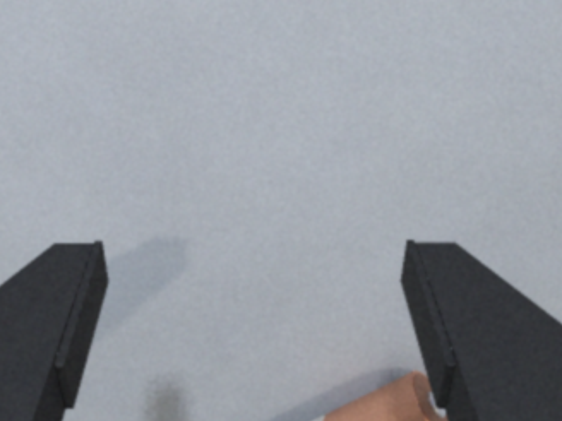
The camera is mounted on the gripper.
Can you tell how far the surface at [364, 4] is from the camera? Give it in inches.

I'd say 5.2 in.

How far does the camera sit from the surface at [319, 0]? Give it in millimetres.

That's 131 mm.

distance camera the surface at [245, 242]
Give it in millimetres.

165 mm, roughly.

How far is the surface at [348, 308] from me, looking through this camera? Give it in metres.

0.178 m or so.

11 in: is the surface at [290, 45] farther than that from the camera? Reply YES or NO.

NO

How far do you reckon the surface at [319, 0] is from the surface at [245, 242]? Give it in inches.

2.4 in

